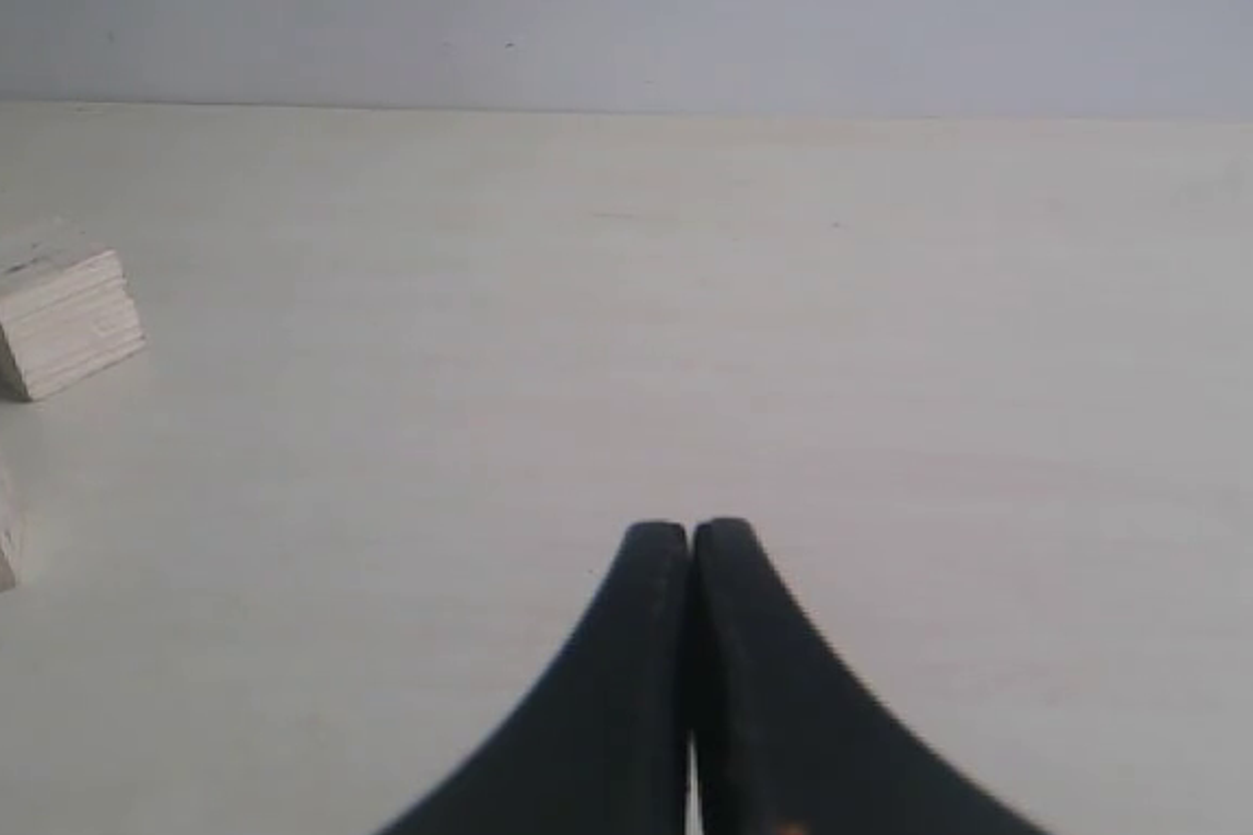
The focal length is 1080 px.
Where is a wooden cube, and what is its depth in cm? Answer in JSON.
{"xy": [57, 307], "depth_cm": 42.7}
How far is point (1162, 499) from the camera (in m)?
0.390
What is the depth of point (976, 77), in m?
0.657
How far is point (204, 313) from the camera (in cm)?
48.6
